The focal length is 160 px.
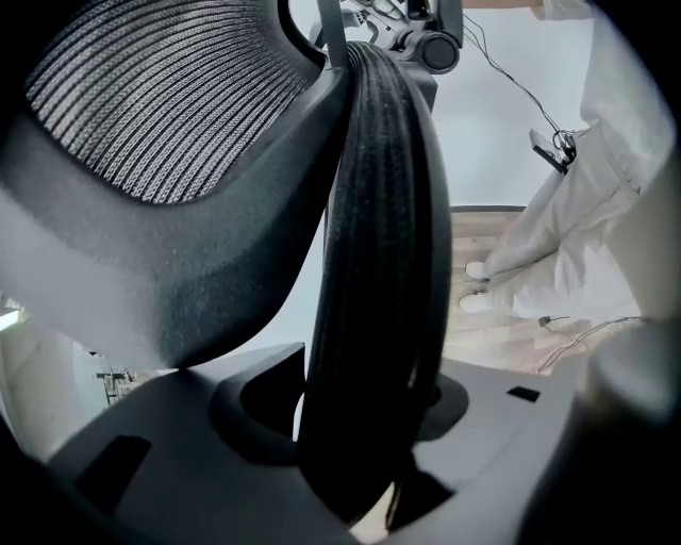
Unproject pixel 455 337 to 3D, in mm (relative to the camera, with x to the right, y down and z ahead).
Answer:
(618, 363, 727)

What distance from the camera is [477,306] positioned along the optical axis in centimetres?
71.9

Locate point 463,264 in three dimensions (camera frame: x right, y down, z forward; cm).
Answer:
(70.7, -3.9, 80.5)

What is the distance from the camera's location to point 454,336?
73.1cm

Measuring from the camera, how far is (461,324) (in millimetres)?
736

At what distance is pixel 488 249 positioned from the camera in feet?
2.522

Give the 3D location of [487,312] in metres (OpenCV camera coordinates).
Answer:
(0.813, 0.231, 0.699)

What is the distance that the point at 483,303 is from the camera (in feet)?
2.330

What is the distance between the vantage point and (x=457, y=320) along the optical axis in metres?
0.748

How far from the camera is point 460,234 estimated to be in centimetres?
84.6

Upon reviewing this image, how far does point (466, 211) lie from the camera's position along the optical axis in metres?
0.864

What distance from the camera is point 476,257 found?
2.582 feet
